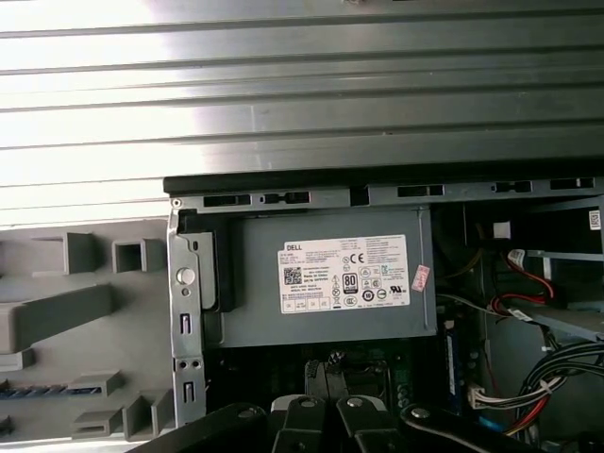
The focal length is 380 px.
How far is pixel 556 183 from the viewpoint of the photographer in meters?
0.220

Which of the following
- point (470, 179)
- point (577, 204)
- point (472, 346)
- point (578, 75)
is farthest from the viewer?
point (578, 75)

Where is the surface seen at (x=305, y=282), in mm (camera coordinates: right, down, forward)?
(3, 30, 223)

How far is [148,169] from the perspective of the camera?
14.99 inches

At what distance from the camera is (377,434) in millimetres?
89

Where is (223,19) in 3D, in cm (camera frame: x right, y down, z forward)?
(-8.1, -22.1, 38.6)

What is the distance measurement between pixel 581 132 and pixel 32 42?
580 mm

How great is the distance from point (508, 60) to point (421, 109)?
0.354ft

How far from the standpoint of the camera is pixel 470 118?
1.270ft

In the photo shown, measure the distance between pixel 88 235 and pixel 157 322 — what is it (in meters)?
0.109

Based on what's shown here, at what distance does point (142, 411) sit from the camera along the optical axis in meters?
0.352

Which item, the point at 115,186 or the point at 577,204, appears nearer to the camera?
the point at 577,204

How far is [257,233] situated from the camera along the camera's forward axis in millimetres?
223

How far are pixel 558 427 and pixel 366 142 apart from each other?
0.357 meters

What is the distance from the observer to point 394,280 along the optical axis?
22.4cm

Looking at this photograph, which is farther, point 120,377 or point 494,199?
point 120,377

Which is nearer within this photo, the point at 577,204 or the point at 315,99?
the point at 577,204

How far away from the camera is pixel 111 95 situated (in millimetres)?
383

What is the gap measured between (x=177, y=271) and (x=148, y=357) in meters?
0.208

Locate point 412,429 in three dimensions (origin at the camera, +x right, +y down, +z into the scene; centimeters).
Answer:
(2.8, 4.9, 9.2)

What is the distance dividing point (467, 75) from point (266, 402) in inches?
15.36

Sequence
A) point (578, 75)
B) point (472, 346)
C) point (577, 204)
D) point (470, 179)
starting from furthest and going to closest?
point (578, 75) > point (472, 346) > point (577, 204) > point (470, 179)

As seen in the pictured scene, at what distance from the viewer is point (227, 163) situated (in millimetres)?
382
